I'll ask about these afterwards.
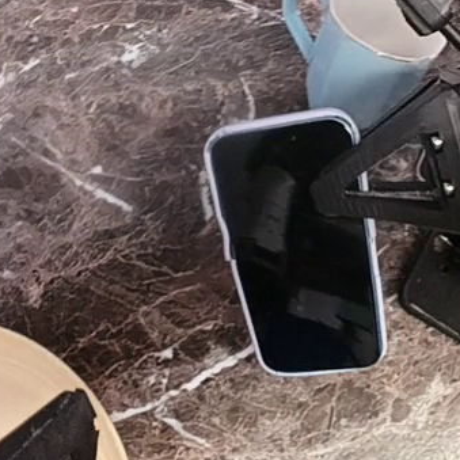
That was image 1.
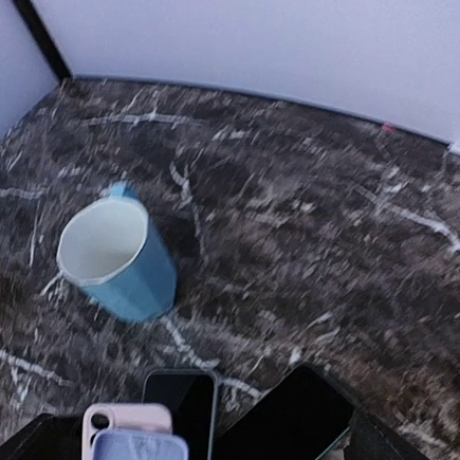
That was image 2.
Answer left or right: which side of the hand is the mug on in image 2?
left

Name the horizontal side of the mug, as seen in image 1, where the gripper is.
left

